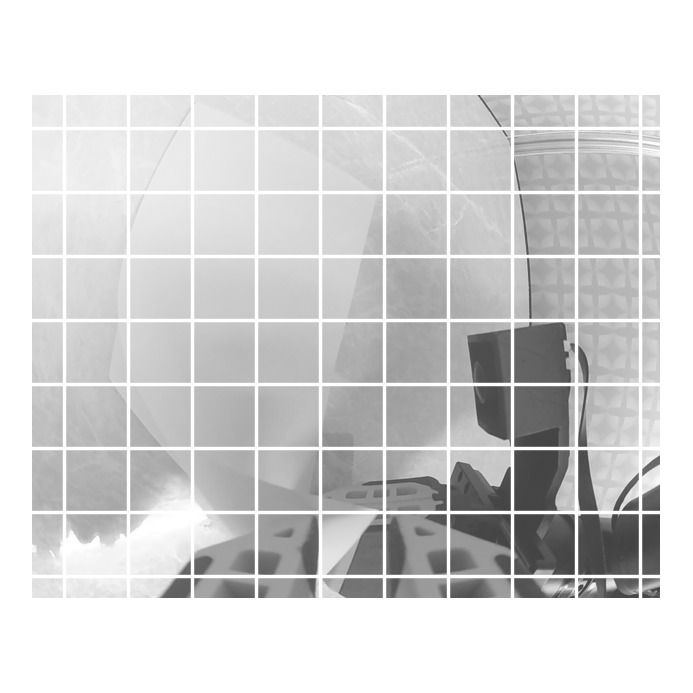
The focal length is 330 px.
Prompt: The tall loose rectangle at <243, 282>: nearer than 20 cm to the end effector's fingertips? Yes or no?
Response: Yes

